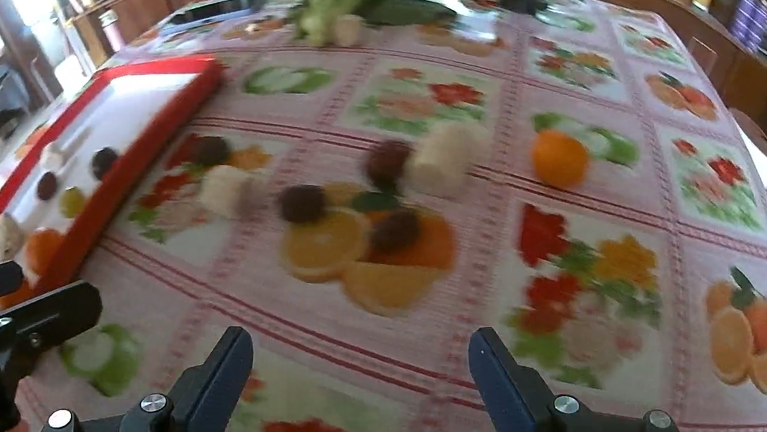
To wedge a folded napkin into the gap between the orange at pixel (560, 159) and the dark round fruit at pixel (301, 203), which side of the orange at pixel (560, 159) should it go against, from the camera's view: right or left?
left
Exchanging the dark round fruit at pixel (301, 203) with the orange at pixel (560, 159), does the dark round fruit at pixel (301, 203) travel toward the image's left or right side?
right
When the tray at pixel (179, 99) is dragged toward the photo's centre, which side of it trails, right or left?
left
